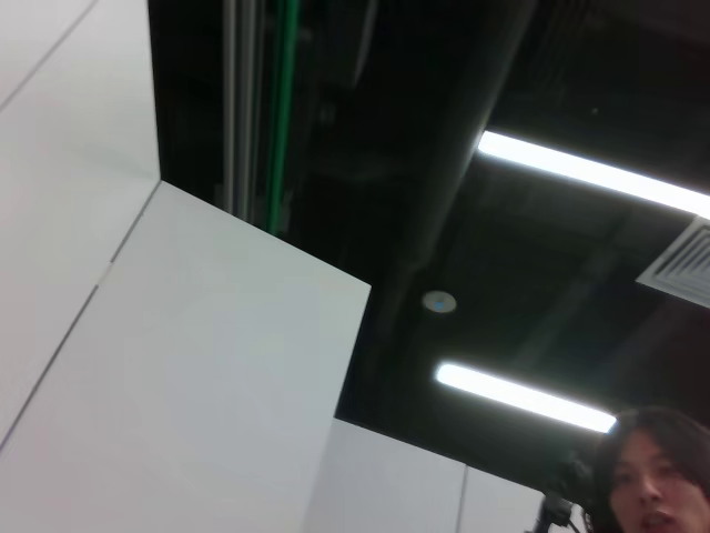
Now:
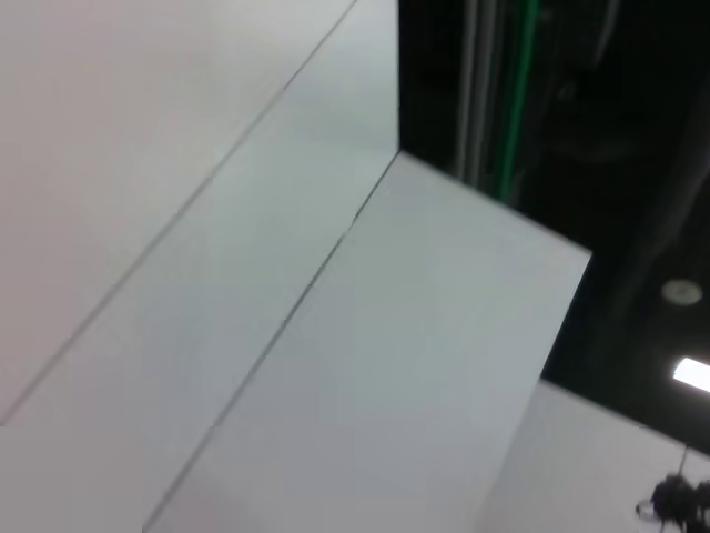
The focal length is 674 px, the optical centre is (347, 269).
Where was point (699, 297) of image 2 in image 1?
[454, 305]
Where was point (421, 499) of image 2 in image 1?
out of view
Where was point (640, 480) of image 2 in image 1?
[427, 500]
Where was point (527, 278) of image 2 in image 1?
[311, 315]
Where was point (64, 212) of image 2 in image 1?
out of view
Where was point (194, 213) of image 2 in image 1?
out of view
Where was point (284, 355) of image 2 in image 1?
[27, 444]
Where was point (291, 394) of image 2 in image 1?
[39, 493]
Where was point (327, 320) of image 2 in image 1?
[84, 390]
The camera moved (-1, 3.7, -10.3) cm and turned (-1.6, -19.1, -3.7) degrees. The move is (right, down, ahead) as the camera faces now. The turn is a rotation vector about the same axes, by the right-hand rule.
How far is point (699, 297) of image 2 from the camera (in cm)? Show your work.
In image 1: (454, 305)
Lens distortion: small
Without the rotation = (454, 305) rotated by (1.6, 19.1, 3.7) degrees = (704, 305)
Disparity in y = 305 − 297 = 8 px, too small to triangulate
Estimated depth ≈ 347.4 cm
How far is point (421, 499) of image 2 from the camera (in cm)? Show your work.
In image 1: out of view, so can't triangulate
Estimated depth ≈ 91.3 cm
